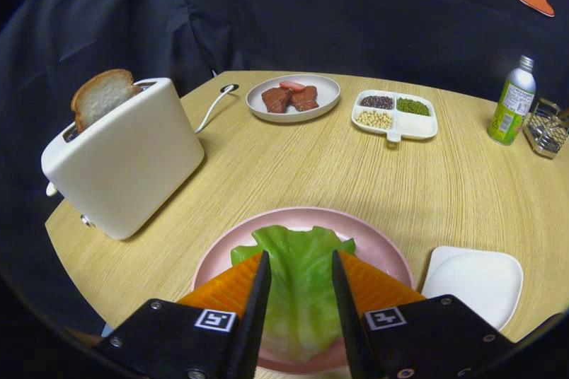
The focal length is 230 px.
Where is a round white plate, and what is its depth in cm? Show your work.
Position in the image: (328, 88)
Opposite edges: (246, 103), (339, 93)
Size in pixels = √((339 − 246)² + (103 − 93)²) = 94 px
Physical size ≈ 20.9 cm
Depth = focal length × physical size / size in pixels = 230 × 20.9 / 94 = 51.1 cm
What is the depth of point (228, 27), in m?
0.821
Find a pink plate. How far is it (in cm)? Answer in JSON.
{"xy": [378, 252], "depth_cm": 20.3}
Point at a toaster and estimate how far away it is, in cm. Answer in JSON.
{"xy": [117, 165], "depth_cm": 21.1}
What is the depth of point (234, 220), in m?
0.274
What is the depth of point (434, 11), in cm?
42.1
